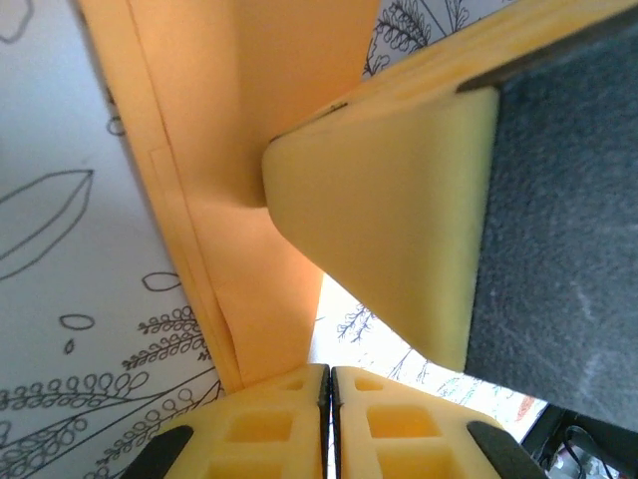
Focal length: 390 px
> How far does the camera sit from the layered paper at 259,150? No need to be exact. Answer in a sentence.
The layered paper at 259,150 appears at a camera distance of 66 millimetres.
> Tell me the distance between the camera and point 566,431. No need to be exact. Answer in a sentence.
The distance between the camera and point 566,431 comes out to 345 millimetres.
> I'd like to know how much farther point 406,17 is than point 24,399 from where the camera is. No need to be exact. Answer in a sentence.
Behind point 24,399, at a greater camera distance, sits point 406,17, by 25 millimetres.
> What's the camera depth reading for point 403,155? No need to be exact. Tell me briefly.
The camera sees point 403,155 at a depth of 39 millimetres.
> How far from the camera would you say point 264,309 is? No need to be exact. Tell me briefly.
The distance from the camera to point 264,309 is 78 millimetres.
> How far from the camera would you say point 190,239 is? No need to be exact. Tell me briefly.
The picture puts point 190,239 at a depth of 63 millimetres.
